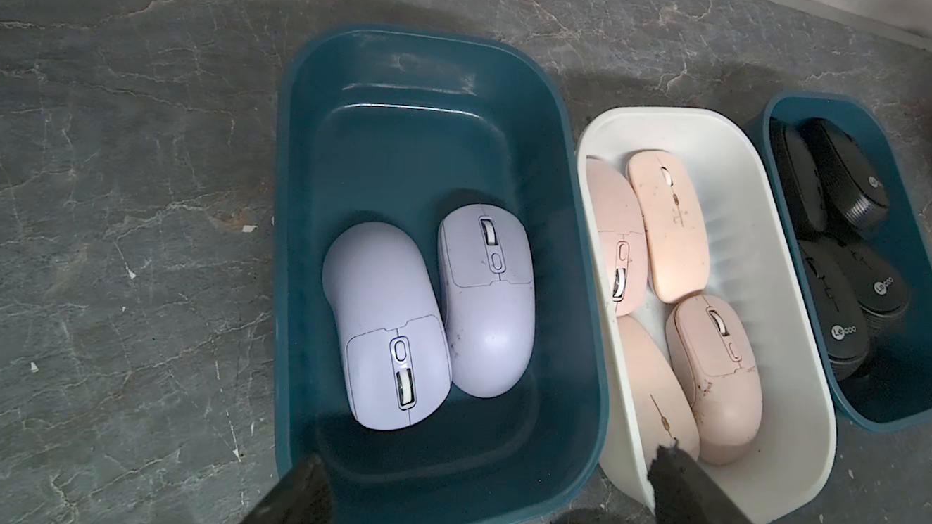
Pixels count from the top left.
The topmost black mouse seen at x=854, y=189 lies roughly 41.9 cm from the fingertips.
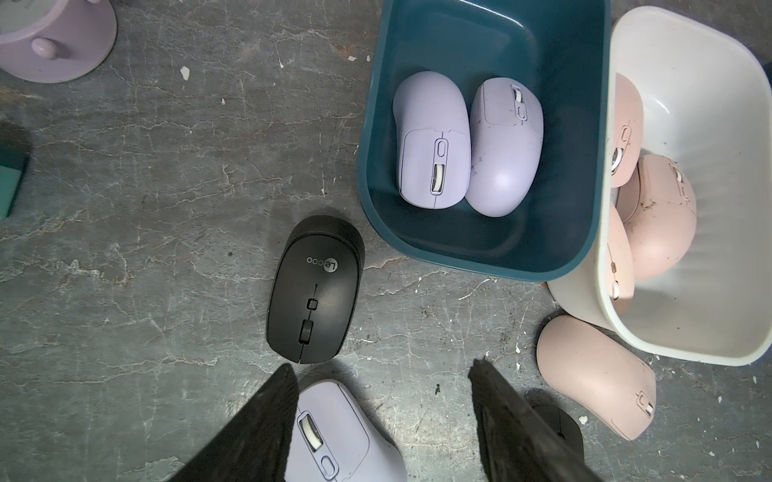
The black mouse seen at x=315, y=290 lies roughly 10.0 cm from the fingertips.
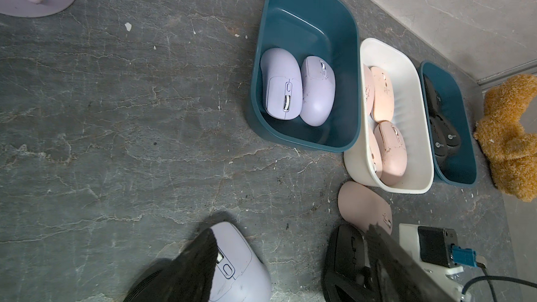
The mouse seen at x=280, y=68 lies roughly 23.2 cm from the fingertips.
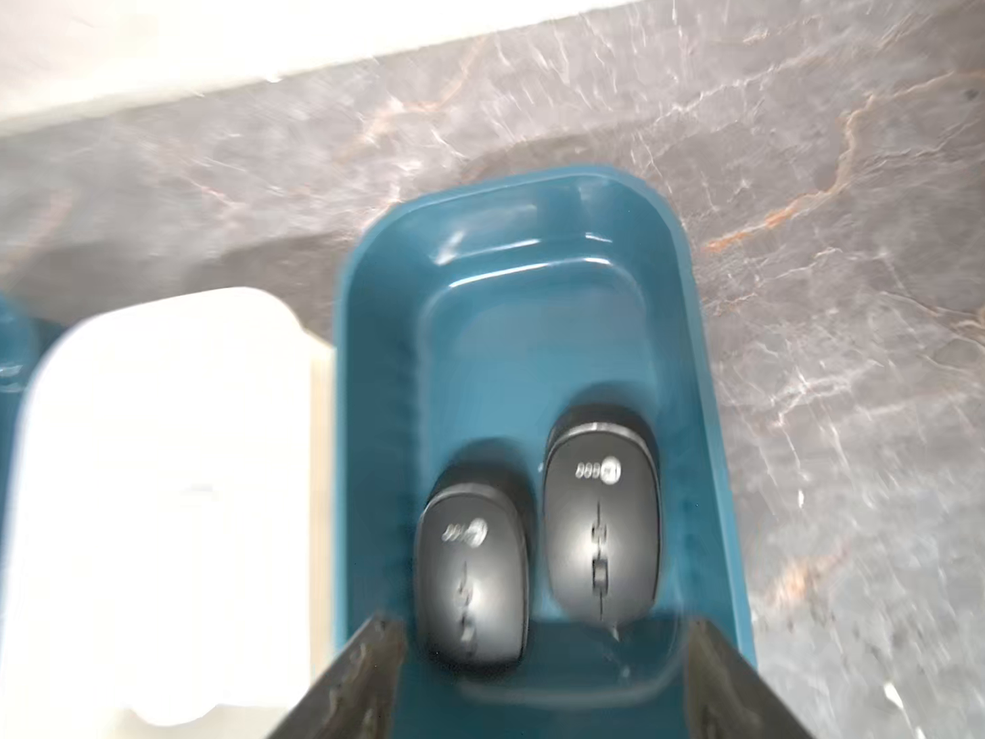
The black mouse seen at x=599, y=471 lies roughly 12.0 cm from the fingertips.
